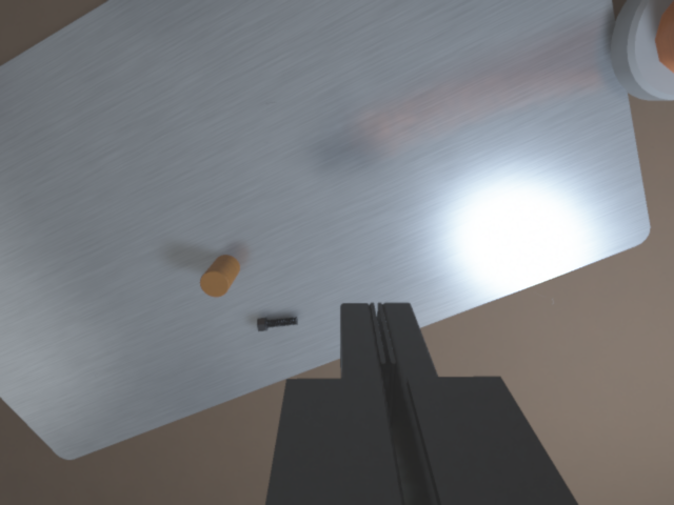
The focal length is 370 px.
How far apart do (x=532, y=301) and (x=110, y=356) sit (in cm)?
41.8

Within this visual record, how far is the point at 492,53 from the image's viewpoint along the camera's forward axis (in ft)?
0.903

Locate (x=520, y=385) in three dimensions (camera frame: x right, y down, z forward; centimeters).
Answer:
(19.1, 13.8, 38.5)

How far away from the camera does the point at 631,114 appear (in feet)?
0.955

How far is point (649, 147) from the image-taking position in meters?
0.300

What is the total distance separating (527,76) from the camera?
0.281m

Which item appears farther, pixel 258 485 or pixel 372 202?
pixel 258 485

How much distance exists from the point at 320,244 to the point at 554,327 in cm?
24.2

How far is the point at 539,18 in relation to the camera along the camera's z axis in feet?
0.877

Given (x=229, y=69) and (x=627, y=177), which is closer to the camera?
(x=229, y=69)

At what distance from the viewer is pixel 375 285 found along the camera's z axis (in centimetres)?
34.4

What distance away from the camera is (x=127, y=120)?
29.4 centimetres

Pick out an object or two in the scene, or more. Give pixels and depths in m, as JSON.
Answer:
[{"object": "cylinder", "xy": [220, 276], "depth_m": 0.300}, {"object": "bolt", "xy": [275, 323], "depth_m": 0.349}]

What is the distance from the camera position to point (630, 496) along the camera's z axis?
0.442 meters

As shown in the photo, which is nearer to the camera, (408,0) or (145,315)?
(408,0)

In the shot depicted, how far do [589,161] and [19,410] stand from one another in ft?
1.997

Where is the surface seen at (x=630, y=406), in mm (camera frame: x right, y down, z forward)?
(312, 164, 394)

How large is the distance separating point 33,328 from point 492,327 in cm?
44.9
